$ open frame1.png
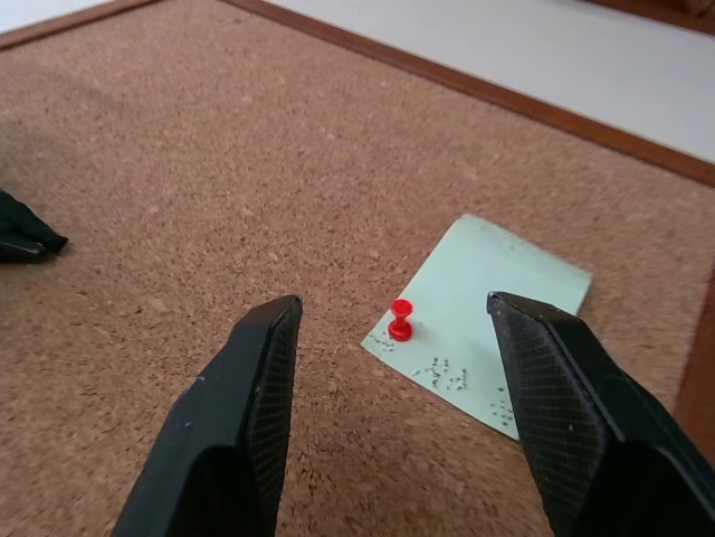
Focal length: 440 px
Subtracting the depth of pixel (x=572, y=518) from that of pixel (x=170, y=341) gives 65 millimeters.
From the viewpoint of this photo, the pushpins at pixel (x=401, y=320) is 134 millimeters away.
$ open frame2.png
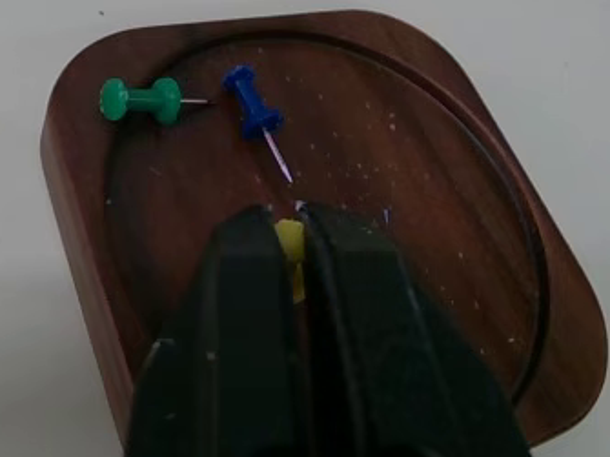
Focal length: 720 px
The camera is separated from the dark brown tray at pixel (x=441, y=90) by 172 millimeters.
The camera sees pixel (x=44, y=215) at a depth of 131 millimeters.
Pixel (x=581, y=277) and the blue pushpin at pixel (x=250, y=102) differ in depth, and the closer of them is the blue pushpin at pixel (x=250, y=102).
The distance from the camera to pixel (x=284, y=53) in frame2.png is 158 millimeters.
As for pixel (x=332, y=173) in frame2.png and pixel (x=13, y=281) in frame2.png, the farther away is pixel (x=332, y=173) in frame2.png.
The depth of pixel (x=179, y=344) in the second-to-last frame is 132 millimeters.
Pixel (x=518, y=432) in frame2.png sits 65 millimeters from the camera.
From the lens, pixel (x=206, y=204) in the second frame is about 132 millimeters away.
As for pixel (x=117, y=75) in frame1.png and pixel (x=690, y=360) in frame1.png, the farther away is pixel (x=117, y=75) in frame1.png.
